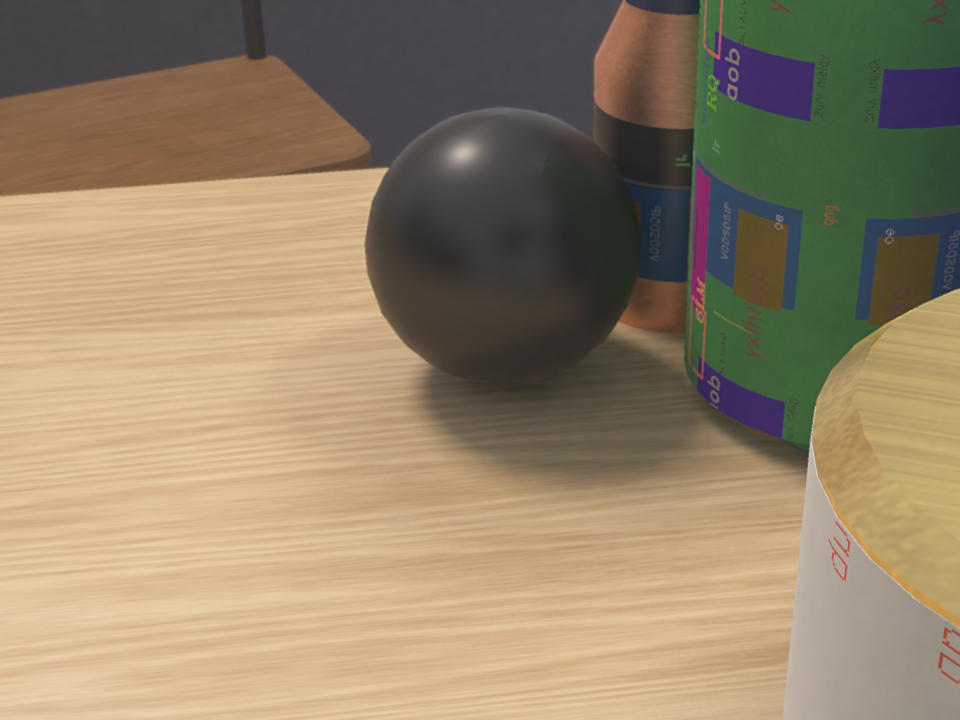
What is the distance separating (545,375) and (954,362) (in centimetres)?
19.4

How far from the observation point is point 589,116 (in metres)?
3.059

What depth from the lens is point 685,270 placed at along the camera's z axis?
368 millimetres

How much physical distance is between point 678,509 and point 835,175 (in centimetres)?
7.8

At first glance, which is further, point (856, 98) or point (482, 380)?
point (482, 380)

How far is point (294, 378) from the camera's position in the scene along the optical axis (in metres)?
0.365

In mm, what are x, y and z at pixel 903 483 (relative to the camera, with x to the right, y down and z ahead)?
(39, 11, 134)

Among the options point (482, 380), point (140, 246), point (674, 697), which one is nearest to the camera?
point (674, 697)

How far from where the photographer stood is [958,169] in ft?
0.940

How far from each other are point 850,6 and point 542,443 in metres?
0.120

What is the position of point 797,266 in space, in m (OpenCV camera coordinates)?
(0.066, -0.019, 0.302)

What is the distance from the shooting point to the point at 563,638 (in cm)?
27.9

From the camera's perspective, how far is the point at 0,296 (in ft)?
1.338

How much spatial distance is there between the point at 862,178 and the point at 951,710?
17.6 cm

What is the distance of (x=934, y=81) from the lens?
0.276m

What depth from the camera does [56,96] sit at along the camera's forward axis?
195.0 centimetres

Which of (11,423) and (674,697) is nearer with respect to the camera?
(674,697)

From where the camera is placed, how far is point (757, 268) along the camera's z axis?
1.011 feet

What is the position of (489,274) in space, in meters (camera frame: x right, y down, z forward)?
(0.002, -0.019, 0.318)

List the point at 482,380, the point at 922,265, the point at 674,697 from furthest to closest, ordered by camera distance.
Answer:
the point at 482,380 → the point at 922,265 → the point at 674,697

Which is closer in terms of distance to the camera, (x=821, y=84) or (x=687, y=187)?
(x=821, y=84)

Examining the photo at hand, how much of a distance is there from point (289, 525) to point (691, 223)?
0.373 feet

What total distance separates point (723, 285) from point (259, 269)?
153 millimetres
